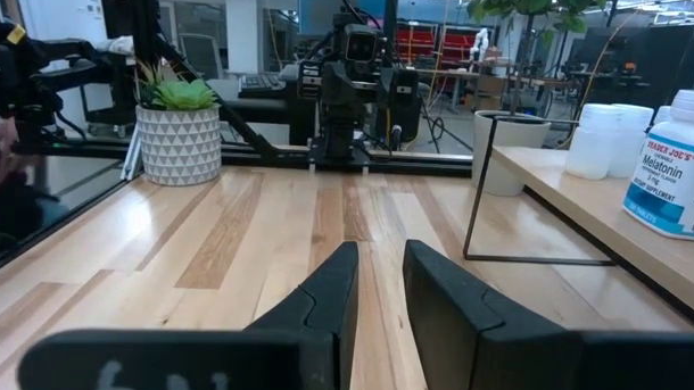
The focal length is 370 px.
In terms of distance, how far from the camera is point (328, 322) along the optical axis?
0.064m

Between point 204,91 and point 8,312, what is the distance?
1.536 ft

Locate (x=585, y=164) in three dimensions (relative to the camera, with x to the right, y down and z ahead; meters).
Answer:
(0.215, -0.028, 0.333)

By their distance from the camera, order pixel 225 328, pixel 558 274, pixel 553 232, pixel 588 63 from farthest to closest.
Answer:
pixel 588 63 → pixel 553 232 → pixel 558 274 → pixel 225 328

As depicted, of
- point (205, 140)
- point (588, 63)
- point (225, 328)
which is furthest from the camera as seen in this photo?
point (588, 63)

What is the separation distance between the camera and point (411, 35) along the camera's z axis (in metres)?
4.225

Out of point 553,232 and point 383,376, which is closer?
point 383,376

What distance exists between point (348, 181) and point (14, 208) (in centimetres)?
54.5

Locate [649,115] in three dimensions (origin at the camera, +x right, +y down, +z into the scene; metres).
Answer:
(0.269, -0.071, 0.327)

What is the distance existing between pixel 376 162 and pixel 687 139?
621 millimetres

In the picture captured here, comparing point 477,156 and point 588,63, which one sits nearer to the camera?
point 477,156

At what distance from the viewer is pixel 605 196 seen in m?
0.298

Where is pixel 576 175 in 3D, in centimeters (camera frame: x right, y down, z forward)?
(21.4, -1.8, 34.4)

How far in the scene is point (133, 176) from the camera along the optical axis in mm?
711

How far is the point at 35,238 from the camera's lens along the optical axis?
18.62 inches

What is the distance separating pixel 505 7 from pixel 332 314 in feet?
2.228

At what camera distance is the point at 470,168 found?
0.834m

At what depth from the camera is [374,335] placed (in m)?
0.335

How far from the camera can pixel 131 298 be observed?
1.241 feet

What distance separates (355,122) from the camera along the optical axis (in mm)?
755

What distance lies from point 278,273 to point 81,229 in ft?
0.973

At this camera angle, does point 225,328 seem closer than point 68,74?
Yes

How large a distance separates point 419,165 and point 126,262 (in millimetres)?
590
